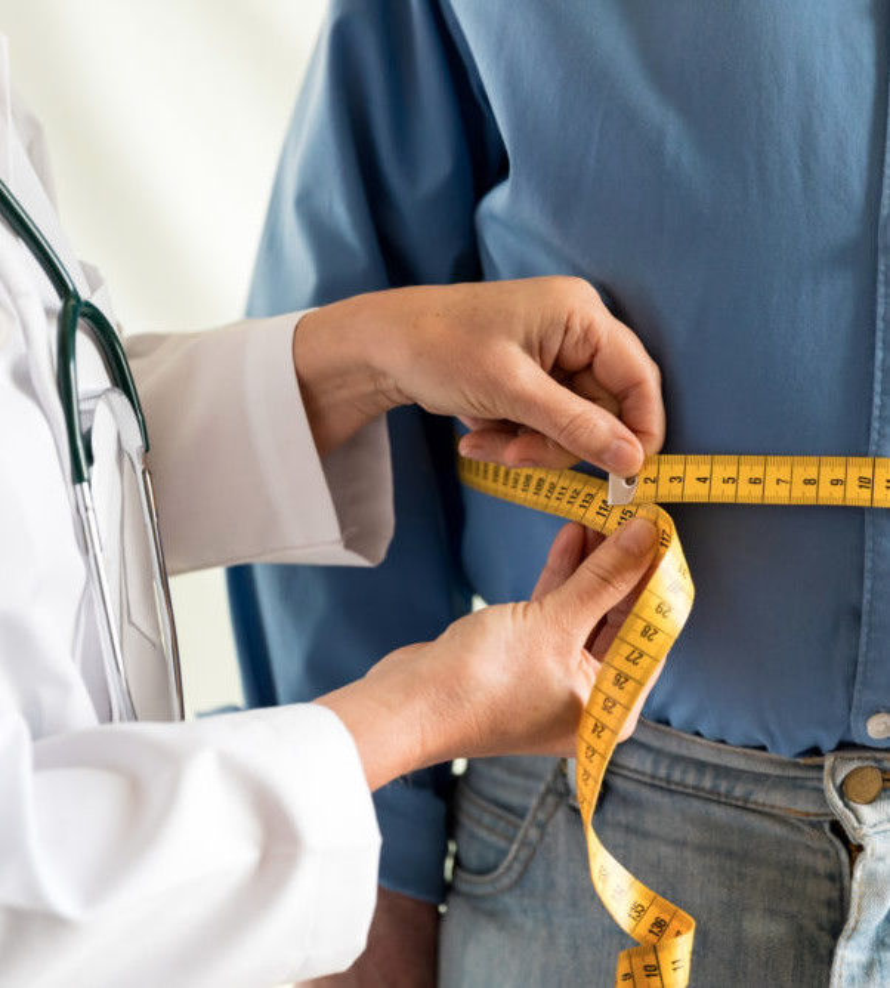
The jeans waistband at (x=720, y=771) and the jeans pocket at (x=501, y=827) sit about ten centimetres from each other.
